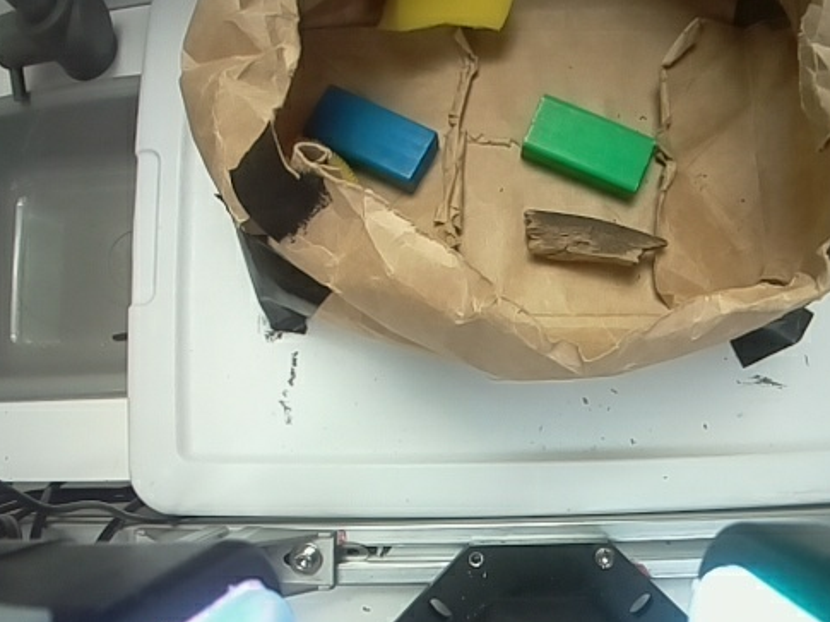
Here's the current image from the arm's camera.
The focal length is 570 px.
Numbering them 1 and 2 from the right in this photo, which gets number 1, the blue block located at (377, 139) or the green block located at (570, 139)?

the green block

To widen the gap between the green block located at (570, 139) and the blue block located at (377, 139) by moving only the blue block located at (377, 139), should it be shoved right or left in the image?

left

